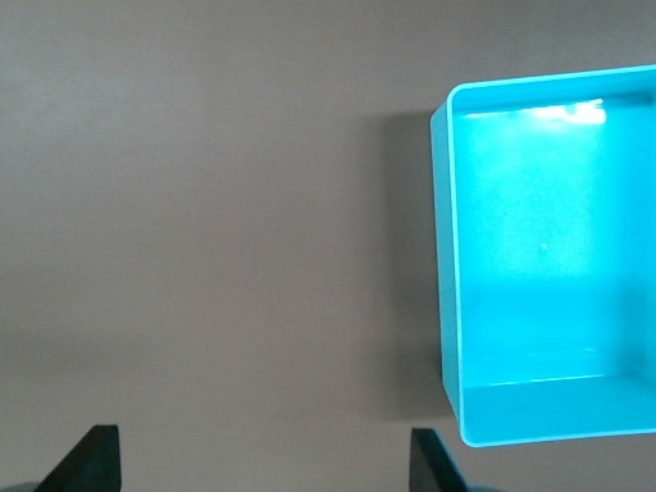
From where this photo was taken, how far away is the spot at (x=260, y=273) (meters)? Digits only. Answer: 0.528
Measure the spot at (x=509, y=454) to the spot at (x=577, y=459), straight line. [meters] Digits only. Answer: 0.078
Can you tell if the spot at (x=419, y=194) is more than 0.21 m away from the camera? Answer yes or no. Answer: Yes
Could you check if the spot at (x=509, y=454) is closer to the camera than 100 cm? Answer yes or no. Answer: Yes
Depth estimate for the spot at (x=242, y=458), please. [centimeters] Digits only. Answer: 55.8
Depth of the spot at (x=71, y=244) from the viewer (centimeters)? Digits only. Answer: 51.6
